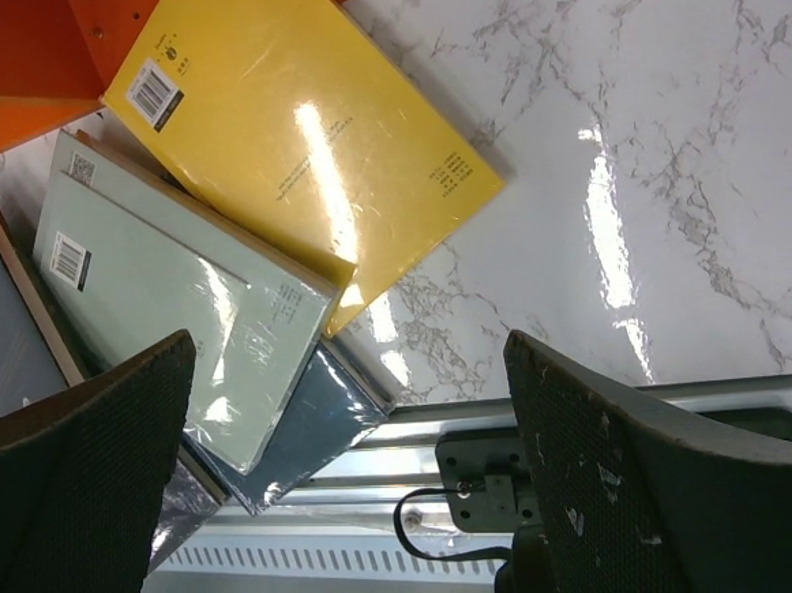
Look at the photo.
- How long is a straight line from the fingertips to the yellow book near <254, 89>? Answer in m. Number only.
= 0.209
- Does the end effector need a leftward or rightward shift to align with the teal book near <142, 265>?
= left
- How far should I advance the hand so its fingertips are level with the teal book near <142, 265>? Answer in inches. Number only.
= 5.7
